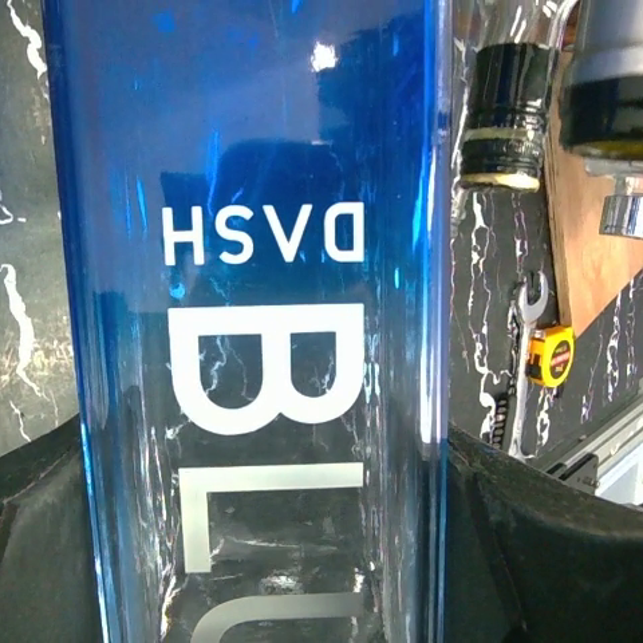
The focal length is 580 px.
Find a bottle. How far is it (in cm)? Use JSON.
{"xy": [252, 113], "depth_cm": 8.1}
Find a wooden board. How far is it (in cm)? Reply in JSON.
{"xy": [600, 261], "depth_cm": 59.5}
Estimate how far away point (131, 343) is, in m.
0.087
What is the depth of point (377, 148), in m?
0.083
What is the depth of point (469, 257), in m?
0.469
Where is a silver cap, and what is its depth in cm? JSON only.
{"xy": [635, 213], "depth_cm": 30.3}
